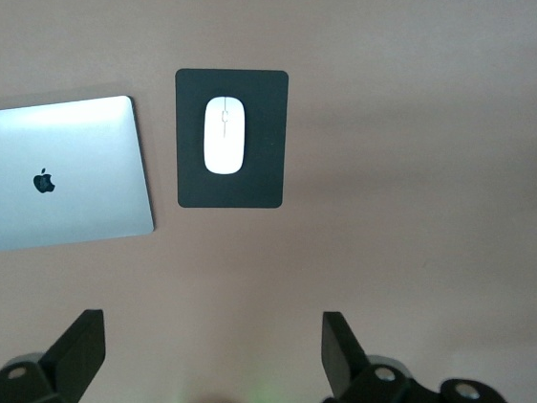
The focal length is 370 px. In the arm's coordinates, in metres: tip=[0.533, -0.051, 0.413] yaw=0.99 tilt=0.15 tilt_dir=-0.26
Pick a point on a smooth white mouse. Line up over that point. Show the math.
Smooth white mouse: pixel (225, 119)
Where the gripper would land: (216, 170)
Gap right in the picture ~ 0.016 m
Gap up in the picture ~ 0.075 m
Picture right, in the arm's axes = (cos(yaw), sin(yaw)) = (cos(0.99), sin(0.99)) = (0.549, 0.836)
Picture up, in the arm's axes = (-sin(yaw), cos(yaw)) = (-0.836, 0.549)
Move = gap right * picture right + gap up * picture up = 0.016 * (0.549, 0.836) + 0.075 * (-0.836, 0.549) = (-0.054, 0.055) m
New position = tip + move = (0.533, -0.051) + (-0.054, 0.055) = (0.479, 0.004) m
Distance to move = sqrt((-0.054)**2 + 0.055**2) = 0.077 m
Already lined up (within 0.02 m)? 0.077 >= 0.02, so no
